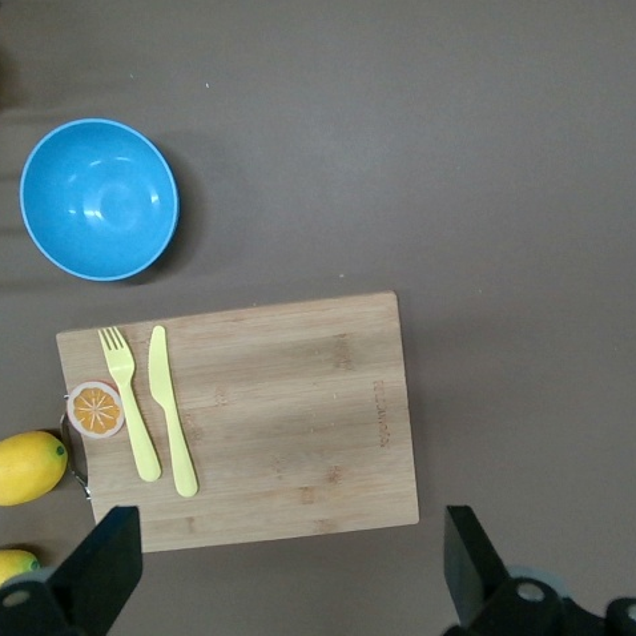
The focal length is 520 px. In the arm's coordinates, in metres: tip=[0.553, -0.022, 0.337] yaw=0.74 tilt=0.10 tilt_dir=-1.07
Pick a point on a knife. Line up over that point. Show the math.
Knife: at (157, 355)
Spot straight below the gripper: (323, 322)
Gap right in the image ~ -0.161 m
Gap up in the image ~ -0.029 m
Image right, in the arm's axes = (cos(yaw), sin(yaw)) = (cos(0.74), sin(0.74)) = (0.738, 0.674)
Image up, in the arm's axes = (-sin(yaw), cos(yaw)) = (-0.674, 0.738)
Move = gap right * image right + gap up * image up = -0.161 * (0.738, 0.674) + (-0.029) * (-0.674, 0.738) = (-0.099, -0.130) m
New position = tip + move = (0.553, -0.022) + (-0.099, -0.130) = (0.454, -0.152) m
Distance to move = sqrt((-0.099)**2 + (-0.130)**2) = 0.163 m
Already lined up (within 0.02 m)? 0.163 >= 0.02, so no
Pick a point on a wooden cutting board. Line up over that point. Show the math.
Wooden cutting board: at (290, 390)
Spot straight below the gripper: (323, 322)
Gap right in the image ~ -0.034 m
Gap up in the image ~ -0.065 m
Image right, in the arm's axes = (cos(yaw), sin(yaw)) = (cos(0.74), sin(0.74)) = (0.738, 0.674)
Image up, in the arm's axes = (-sin(yaw), cos(yaw)) = (-0.674, 0.738)
Move = gap right * image right + gap up * image up = -0.034 * (0.738, 0.674) + (-0.065) * (-0.674, 0.738) = (0.019, -0.071) m
New position = tip + move = (0.553, -0.022) + (0.019, -0.071) = (0.572, -0.093) m
Distance to move = sqrt(0.019**2 + (-0.071)**2) = 0.073 m
Already lined up (within 0.02 m)? 0.073 >= 0.02, so no
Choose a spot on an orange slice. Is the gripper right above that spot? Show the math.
Orange slice: at (96, 413)
Spot straight below the gripper: (323, 322)
Gap right in the image ~ -0.225 m
Gap up in the image ~ -0.085 m
Image right, in the arm's axes = (cos(yaw), sin(yaw)) = (cos(0.74), sin(0.74)) = (0.738, 0.674)
Image up, in the arm's axes = (-sin(yaw), cos(yaw)) = (-0.674, 0.738)
Move = gap right * image right + gap up * image up = -0.225 * (0.738, 0.674) + (-0.085) * (-0.674, 0.738) = (-0.109, -0.214) m
New position = tip + move = (0.553, -0.022) + (-0.109, -0.214) = (0.444, -0.236) m
Distance to move = sqrt((-0.109)**2 + (-0.214)**2) = 0.240 m
Lined up (within 0.02 m)? 0.240 >= 0.02, so no
